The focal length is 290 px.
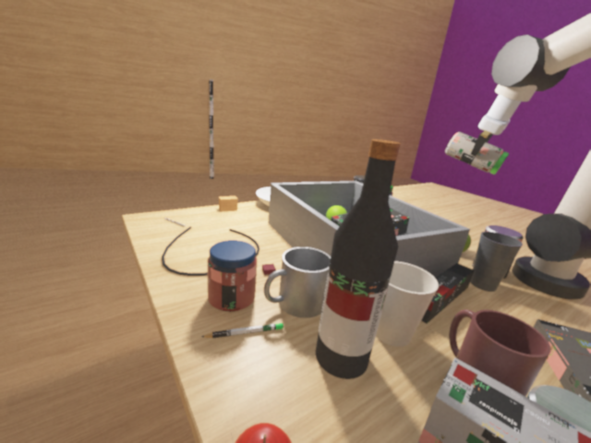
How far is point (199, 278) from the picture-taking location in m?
0.56

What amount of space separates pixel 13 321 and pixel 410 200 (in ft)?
5.65

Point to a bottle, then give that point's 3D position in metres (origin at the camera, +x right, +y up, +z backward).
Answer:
(359, 271), at (0.072, -0.056, -0.325)

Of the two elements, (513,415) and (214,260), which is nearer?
(513,415)

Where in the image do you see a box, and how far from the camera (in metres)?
(448, 289), 0.529 metres

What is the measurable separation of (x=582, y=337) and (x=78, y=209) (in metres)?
2.88

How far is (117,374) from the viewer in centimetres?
101.5

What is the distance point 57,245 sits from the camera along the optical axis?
1.77 meters

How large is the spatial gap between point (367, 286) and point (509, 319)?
192 mm

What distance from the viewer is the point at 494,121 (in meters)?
0.75

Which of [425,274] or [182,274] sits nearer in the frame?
[425,274]

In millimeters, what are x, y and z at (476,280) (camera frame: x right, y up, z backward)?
(392, -127, -631)

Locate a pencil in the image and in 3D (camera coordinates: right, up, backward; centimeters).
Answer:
[244, 330], at (-7.7, -16.4, -43.5)

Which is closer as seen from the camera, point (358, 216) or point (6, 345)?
point (358, 216)

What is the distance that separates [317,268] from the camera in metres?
0.54

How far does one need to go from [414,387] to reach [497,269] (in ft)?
1.17

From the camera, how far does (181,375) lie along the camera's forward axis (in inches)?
14.34

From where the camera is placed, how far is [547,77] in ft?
2.17

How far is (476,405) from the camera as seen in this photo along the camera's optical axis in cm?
27.8

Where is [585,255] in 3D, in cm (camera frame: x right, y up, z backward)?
(60.2, -7.0, -60.3)
